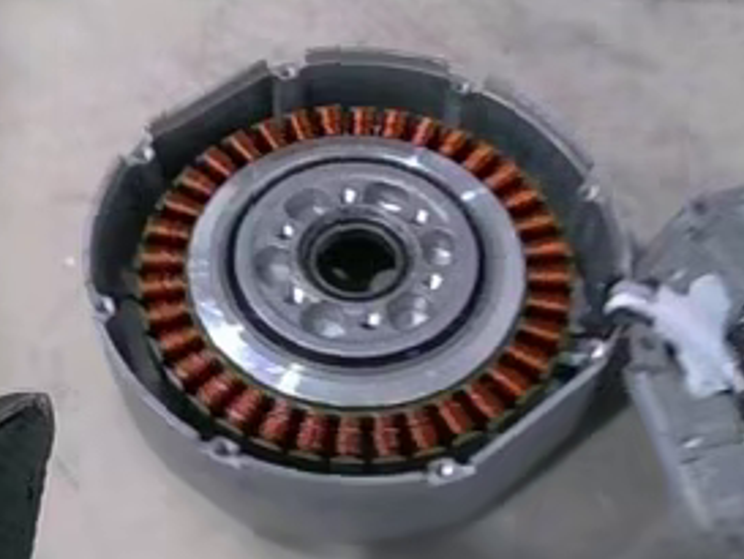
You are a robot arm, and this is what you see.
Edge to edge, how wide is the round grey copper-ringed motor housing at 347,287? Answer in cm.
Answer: about 9.3 centimetres
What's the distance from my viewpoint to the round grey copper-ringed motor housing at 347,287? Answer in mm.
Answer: about 193 millimetres
